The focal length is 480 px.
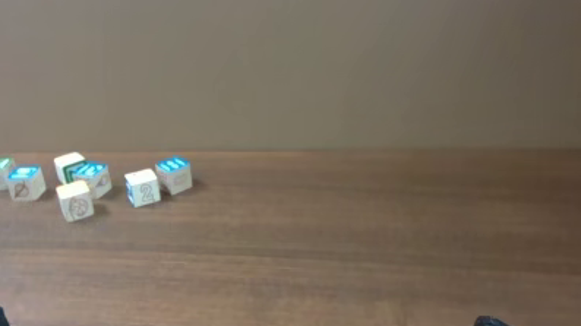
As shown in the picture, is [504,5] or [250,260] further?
[504,5]

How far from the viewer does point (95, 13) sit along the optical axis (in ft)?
1.853

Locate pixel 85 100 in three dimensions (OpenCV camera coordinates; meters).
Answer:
(-0.277, -0.085, 0.615)

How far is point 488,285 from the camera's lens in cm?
39.1

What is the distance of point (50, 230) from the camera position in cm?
46.3

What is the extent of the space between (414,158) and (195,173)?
0.891 ft

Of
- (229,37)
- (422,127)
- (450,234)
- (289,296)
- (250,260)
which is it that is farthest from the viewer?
(422,127)

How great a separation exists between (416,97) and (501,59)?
0.102m

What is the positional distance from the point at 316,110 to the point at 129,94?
24.7 cm

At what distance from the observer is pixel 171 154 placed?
632 millimetres

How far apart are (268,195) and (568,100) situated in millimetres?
380

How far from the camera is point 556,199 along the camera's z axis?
0.512 metres

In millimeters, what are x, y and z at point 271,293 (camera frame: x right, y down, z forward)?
(-16, 104, 381)

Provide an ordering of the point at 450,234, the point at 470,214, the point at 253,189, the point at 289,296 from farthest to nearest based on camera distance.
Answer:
1. the point at 253,189
2. the point at 470,214
3. the point at 450,234
4. the point at 289,296

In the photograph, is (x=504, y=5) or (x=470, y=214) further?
(x=504, y=5)

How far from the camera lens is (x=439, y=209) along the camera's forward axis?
1.623 feet

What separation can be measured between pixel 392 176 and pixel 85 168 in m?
0.354

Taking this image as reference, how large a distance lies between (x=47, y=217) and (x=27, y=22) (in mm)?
262

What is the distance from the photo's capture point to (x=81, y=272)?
0.403 meters

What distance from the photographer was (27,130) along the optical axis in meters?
0.637

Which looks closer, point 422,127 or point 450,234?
point 450,234

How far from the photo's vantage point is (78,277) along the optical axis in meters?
0.398

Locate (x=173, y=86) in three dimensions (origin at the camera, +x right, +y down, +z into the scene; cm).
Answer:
(-15.3, -9.9, 60.5)
